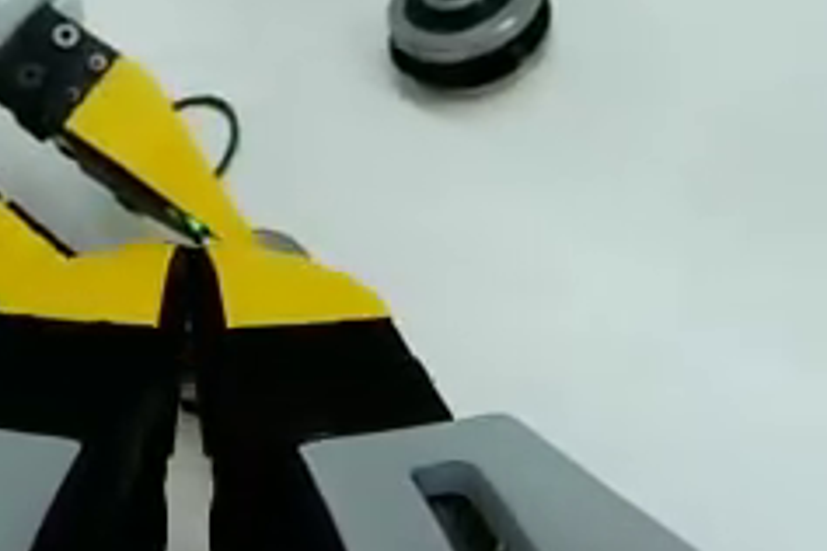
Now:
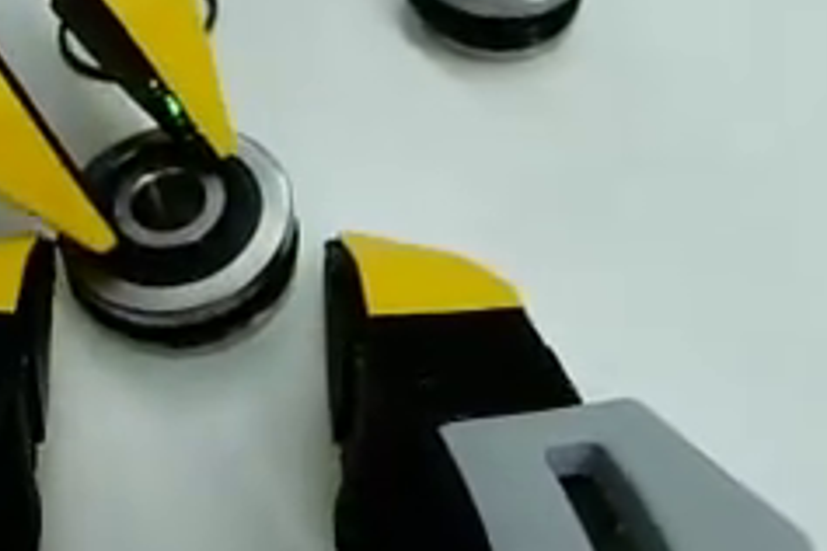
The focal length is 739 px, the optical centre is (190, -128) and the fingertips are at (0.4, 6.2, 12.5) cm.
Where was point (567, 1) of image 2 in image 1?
[534, 18]
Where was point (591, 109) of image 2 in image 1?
[576, 108]
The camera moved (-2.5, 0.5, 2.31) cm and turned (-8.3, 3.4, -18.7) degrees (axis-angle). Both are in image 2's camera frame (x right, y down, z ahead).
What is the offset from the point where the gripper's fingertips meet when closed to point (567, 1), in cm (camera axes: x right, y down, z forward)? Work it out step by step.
Same point in image 1: (534, 18)
Lens distortion: too large to triangulate
Estimated depth: about 15.0 cm
Right of the camera: about 8.5 cm
Down from the camera: about 2.9 cm
Offset = (right, down, depth) - fingertips = (8.5, 2.9, 15.0) - (0.4, 6.2, 12.5) = (8.1, -3.3, 2.5) cm
Between the fingers? no
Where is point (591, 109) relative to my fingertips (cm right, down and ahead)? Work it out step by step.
Same point in image 1: (576, 108)
Lens distortion: too large to triangulate
Estimated depth: about 13.5 cm
Right of the camera: about 8.5 cm
Down from the camera: about 5.1 cm
Offset = (right, down, depth) - fingertips = (8.5, 5.1, 13.5) - (0.4, 6.2, 12.5) = (8.1, -1.1, 1.0) cm
Between the fingers? no
